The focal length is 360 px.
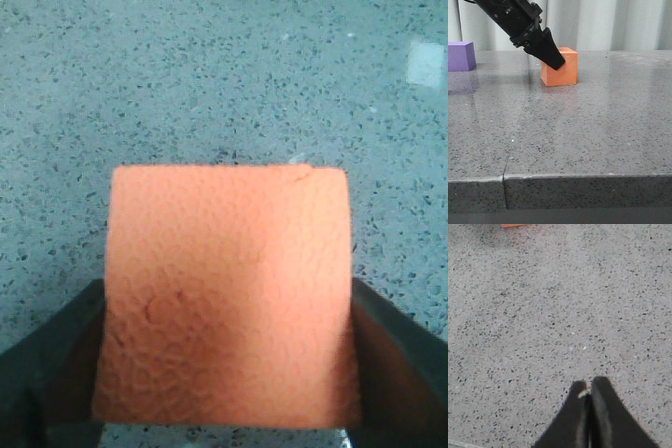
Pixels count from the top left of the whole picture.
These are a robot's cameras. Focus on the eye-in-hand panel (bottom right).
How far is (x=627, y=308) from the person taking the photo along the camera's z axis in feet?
1.01

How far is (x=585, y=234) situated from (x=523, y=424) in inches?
8.43

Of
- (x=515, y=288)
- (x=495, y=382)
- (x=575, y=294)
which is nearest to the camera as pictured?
(x=495, y=382)

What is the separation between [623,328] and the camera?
0.30m

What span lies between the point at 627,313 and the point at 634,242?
0.310 feet

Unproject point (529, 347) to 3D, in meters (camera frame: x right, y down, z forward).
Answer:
(-0.026, 0.009, 0.312)

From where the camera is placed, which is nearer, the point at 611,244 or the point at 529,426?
the point at 529,426

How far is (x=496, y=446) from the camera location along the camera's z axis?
0.875ft

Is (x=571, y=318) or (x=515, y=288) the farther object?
(x=515, y=288)

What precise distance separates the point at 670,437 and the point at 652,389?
3.6 cm

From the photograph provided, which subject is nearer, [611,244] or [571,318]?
[571,318]

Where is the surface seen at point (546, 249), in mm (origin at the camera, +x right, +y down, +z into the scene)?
(-15, -94, 386)

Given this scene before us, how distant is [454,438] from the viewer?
28.0 cm

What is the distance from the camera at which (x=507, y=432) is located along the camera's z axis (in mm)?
270

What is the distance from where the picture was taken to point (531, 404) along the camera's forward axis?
0.913 feet

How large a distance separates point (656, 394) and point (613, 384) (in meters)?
0.03

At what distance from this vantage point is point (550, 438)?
0.08 metres

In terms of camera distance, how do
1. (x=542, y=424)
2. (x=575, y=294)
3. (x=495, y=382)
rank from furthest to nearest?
(x=575, y=294) > (x=495, y=382) > (x=542, y=424)

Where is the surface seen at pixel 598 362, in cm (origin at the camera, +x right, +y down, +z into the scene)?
(3.0, 2.1, 28.3)

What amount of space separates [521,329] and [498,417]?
0.08m

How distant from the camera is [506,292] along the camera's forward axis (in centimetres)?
36.2

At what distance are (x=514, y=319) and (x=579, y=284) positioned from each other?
0.228 feet

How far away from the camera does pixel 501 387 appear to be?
295 mm
